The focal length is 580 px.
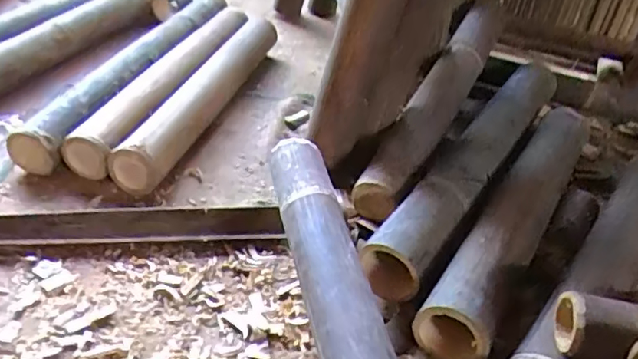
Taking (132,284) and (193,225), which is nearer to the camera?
(132,284)

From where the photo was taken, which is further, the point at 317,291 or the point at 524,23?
the point at 524,23

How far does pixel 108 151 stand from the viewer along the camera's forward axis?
0.770 m

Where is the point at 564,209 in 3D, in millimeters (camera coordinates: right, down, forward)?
(319, 39, 757)

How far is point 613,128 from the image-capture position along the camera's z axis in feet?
3.351

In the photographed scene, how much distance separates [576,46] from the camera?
3.706 ft

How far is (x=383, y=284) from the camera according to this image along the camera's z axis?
0.671 metres

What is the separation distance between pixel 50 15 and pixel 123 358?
67.7 centimetres

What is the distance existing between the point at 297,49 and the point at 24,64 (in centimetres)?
48.4

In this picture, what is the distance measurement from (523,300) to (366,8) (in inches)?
16.05

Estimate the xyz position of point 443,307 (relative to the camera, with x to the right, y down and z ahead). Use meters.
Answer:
(0.122, 0.126, 0.570)

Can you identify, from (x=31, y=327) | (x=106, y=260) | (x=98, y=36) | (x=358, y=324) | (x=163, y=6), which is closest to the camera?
(x=358, y=324)

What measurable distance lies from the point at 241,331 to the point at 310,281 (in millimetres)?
127

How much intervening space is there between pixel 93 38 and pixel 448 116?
615mm

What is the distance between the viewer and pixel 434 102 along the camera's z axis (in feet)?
2.741

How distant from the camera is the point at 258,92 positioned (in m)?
1.033

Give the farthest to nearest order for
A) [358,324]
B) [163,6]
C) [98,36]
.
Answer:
[163,6] → [98,36] → [358,324]

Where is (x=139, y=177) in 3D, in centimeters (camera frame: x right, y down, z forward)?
(-24.3, -0.3, 79.0)

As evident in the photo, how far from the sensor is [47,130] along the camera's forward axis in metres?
0.772

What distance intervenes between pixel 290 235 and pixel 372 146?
303 millimetres

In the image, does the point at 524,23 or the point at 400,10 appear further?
the point at 524,23

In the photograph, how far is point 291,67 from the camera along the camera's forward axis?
110.8 cm

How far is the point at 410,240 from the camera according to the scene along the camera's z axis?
0.660m
